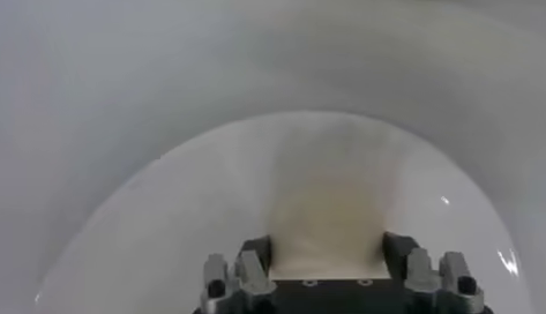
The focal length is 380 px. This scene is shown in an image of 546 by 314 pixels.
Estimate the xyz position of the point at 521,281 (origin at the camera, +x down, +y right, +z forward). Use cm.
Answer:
(8.9, 17.7, 25.4)

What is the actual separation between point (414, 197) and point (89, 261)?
19.3cm

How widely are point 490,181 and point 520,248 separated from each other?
0.06 meters

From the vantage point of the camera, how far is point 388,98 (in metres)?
0.25

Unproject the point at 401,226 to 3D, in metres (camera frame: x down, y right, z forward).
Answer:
(0.046, 0.084, 0.242)

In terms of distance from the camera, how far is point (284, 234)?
23.2cm

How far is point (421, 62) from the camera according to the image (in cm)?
25.6

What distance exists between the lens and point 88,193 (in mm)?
220

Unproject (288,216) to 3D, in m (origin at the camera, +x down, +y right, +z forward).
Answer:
(0.036, 0.010, 0.234)

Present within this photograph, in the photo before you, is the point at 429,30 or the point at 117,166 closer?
the point at 117,166

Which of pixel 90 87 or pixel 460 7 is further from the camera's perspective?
pixel 460 7

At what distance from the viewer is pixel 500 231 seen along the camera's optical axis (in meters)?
0.25

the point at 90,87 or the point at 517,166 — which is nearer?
the point at 90,87

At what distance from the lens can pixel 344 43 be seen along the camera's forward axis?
0.810 feet

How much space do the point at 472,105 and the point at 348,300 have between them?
0.19 m

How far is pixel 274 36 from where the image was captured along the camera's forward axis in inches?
9.44

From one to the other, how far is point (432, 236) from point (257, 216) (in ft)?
0.38

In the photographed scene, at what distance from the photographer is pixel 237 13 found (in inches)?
9.31

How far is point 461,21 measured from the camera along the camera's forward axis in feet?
0.86

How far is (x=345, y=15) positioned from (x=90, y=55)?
156 millimetres

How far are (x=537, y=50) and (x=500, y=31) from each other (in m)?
0.04
